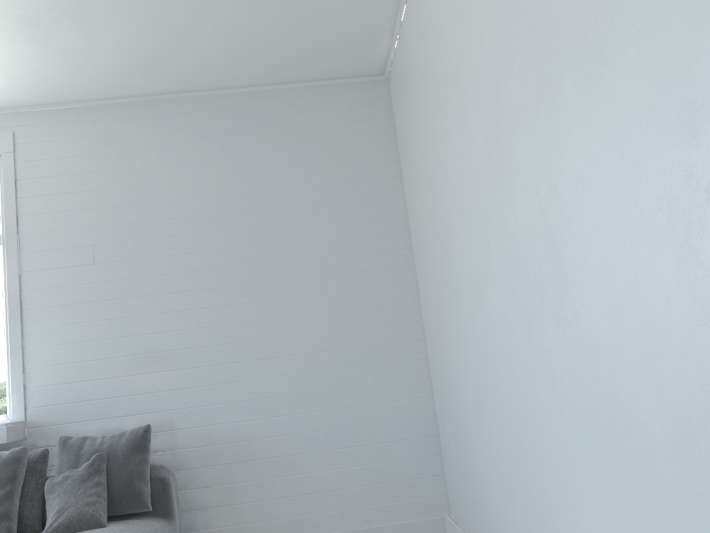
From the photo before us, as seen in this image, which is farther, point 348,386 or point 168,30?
point 348,386

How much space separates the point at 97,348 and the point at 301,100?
2.55 metres

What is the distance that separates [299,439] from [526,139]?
3.12 metres

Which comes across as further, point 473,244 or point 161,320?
point 161,320

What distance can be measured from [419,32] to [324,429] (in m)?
2.88

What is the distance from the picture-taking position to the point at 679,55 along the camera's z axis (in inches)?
53.6

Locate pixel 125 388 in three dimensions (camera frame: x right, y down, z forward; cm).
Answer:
(-173, 83, 464)

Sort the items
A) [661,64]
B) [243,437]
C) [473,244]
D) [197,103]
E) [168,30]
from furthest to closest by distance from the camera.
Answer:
[197,103], [243,437], [168,30], [473,244], [661,64]

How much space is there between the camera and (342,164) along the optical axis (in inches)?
198

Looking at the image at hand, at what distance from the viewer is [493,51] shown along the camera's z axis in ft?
8.34

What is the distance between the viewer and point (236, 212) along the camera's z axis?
16.1ft

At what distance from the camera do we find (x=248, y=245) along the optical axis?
4.87 meters

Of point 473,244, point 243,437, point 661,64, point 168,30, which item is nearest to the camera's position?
point 661,64

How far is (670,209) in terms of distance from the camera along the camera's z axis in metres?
1.46

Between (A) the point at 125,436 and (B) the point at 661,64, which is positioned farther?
(A) the point at 125,436

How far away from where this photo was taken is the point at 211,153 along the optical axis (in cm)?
498

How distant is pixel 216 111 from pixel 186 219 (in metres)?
0.94

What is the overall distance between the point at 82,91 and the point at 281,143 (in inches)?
62.1

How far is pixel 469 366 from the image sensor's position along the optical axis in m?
3.52

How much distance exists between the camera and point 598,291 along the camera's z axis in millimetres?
1864

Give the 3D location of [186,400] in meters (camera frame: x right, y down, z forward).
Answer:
(-1.27, 0.93, 4.65)

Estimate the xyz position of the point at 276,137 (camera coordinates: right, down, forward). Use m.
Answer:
(-0.64, -1.15, 5.03)

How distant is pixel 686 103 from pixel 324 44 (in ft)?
11.8
